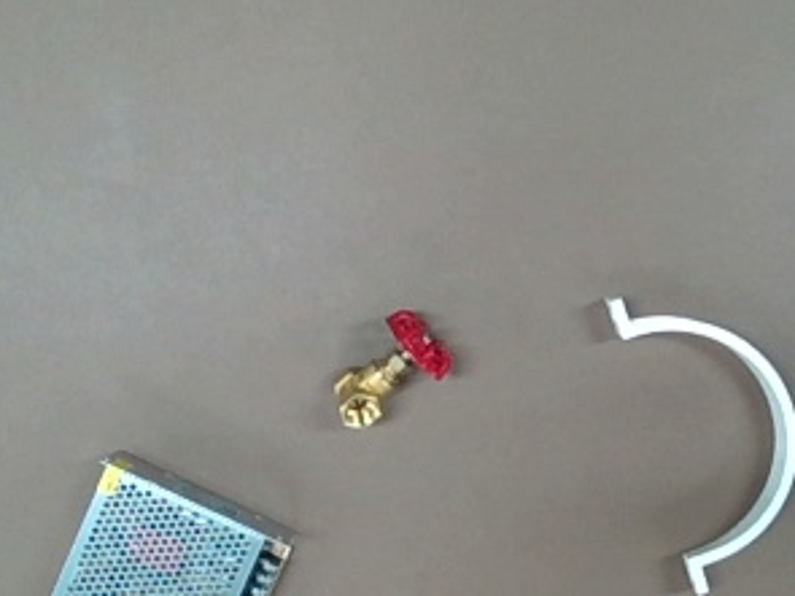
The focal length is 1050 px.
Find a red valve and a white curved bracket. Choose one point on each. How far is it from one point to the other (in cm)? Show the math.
Red valve: pixel (410, 327), depth ≈ 64.3 cm
White curved bracket: pixel (631, 327), depth ≈ 65.2 cm
Offset in the image plane ≈ 13.7 cm
Depth offset = 65.2 - 64.3 = 0.9 cm
Total distance = √(offset in the image plane² + depth offset²) = √(13.7² + 0.9²) = 13.7 cm
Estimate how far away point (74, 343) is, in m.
0.681
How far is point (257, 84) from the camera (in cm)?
66.2
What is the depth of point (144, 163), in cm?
66.8
